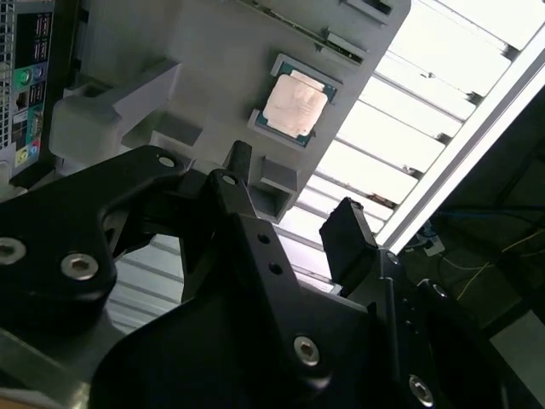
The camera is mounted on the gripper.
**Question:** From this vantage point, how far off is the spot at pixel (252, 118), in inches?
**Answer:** 11.0 inches.

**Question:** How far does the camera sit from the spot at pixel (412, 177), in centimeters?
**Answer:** 32.4 centimeters.

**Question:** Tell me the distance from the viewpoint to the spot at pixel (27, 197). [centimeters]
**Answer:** 7.0 centimeters.

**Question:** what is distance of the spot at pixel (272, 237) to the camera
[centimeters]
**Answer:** 8.8 centimeters.

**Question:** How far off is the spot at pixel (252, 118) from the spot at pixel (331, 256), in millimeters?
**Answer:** 172 millimeters.

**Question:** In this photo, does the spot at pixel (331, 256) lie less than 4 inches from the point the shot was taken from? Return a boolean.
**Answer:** False

